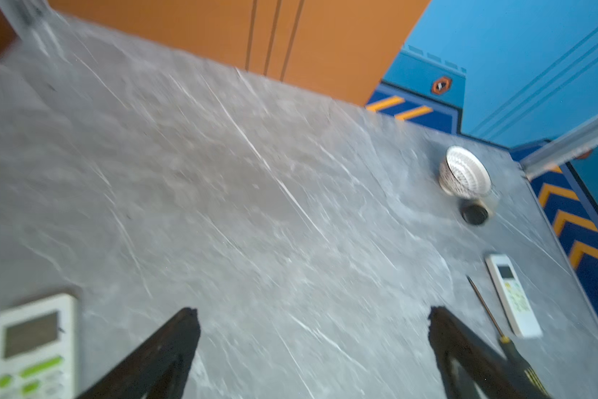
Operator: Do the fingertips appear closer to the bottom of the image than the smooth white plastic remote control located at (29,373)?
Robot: no
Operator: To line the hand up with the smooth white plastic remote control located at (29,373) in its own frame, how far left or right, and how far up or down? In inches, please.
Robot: 9.7 inches to the left, 5.8 inches down
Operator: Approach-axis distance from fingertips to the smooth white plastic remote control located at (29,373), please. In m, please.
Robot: 0.060 meters
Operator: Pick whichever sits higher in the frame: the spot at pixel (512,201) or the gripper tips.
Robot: the spot at pixel (512,201)
